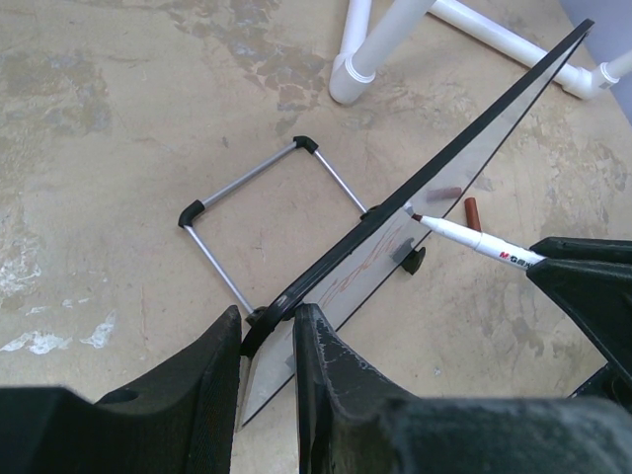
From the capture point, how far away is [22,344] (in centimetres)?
27.5

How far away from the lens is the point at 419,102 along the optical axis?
19.59 inches

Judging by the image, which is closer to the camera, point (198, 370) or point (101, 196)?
point (198, 370)

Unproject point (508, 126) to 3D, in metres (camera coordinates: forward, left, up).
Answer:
(0.235, -0.104, 0.060)

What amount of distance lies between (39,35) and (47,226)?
0.170 meters

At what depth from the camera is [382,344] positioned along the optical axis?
0.386m

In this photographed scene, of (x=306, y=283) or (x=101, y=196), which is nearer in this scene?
(x=306, y=283)

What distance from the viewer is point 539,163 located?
21.70 inches

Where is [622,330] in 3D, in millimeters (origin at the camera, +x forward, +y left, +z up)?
(189, -134, -41)

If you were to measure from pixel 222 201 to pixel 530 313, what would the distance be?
1.150 ft

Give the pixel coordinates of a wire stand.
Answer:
(249, 179)

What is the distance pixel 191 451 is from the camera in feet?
0.222

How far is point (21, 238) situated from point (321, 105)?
0.295 meters

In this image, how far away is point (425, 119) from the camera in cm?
49.3

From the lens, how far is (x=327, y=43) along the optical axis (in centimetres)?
46.7

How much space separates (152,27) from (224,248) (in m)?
0.221

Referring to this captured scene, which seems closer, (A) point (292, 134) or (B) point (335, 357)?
(B) point (335, 357)

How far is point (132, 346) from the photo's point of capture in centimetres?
30.2
